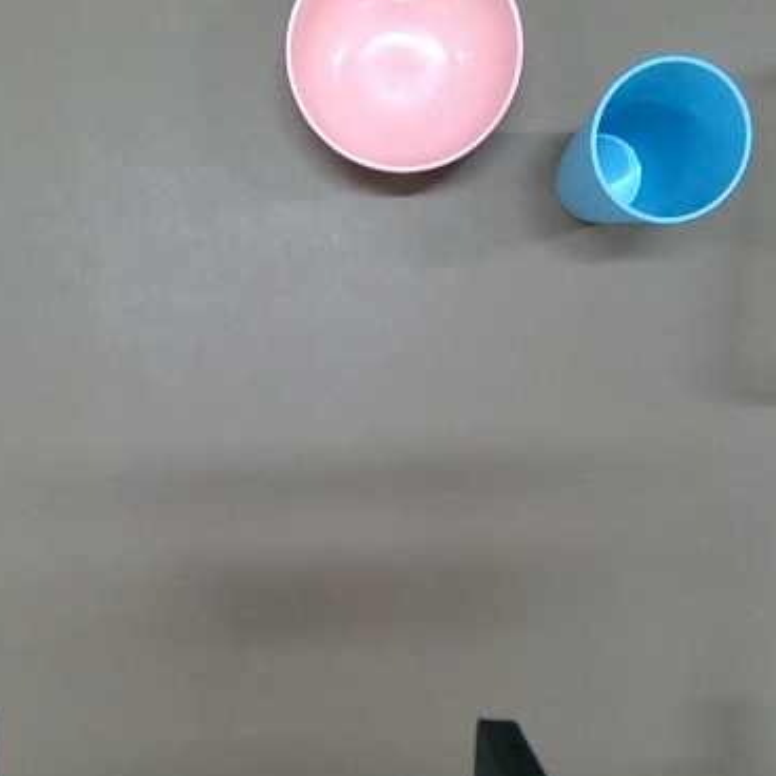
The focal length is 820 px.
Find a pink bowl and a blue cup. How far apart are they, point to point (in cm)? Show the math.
Pink bowl: at (405, 47), depth ~ 50.2 cm
Blue cup: at (658, 157), depth ~ 49.5 cm
Offset across the image ~ 16.9 cm
Depth offset = 50.2 - 49.5 = 0.7 cm
Total distance = sqrt(offset across the image**2 + depth offset**2) = sqrt(16.9**2 + 0.7**2) = 16.9 cm
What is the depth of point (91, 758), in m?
0.58
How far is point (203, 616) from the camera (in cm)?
56.3
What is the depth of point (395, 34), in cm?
50.0
